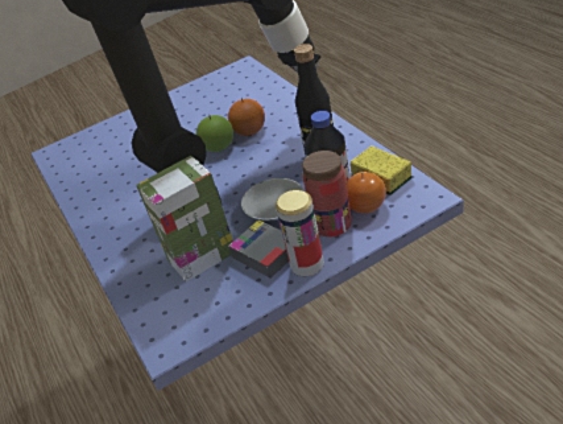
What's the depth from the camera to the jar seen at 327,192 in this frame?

0.970 m

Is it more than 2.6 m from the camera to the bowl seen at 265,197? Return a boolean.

false

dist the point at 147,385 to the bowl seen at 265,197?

0.935 m

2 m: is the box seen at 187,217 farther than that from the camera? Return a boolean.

false

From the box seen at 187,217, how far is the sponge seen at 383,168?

0.348 m

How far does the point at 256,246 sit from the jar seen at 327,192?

0.144 m

